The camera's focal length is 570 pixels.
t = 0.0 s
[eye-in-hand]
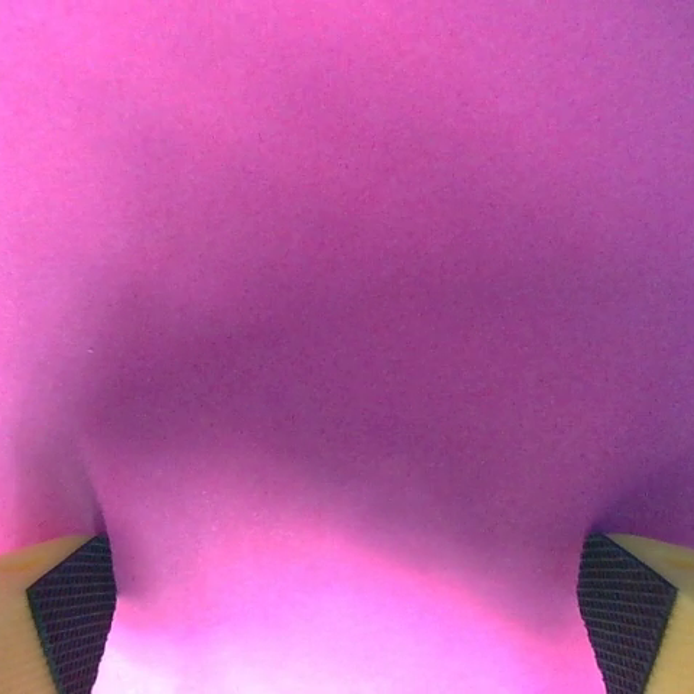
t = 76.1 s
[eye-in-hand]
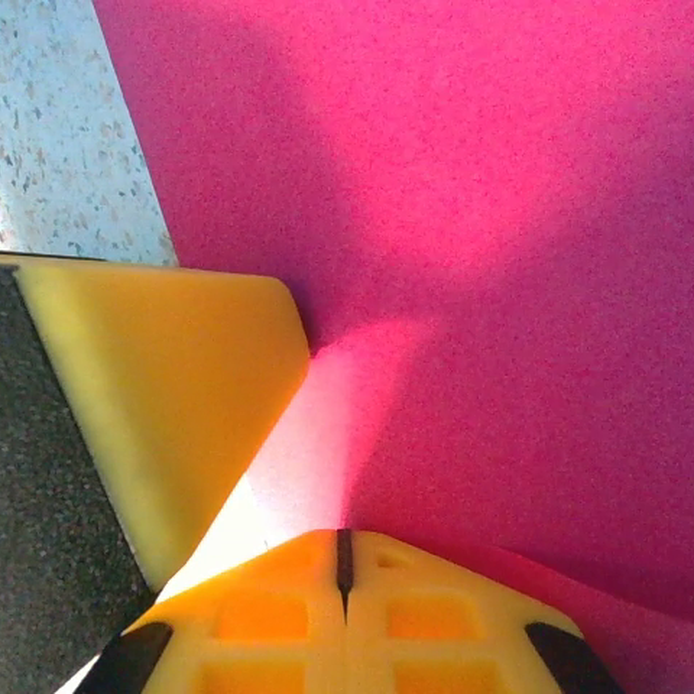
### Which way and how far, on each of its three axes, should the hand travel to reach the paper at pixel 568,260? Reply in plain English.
2.4 centimetres right, 5.4 centimetres up and 0.8 centimetres back from the fingertips.

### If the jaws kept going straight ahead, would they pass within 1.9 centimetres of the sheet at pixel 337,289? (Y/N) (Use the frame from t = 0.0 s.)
N.

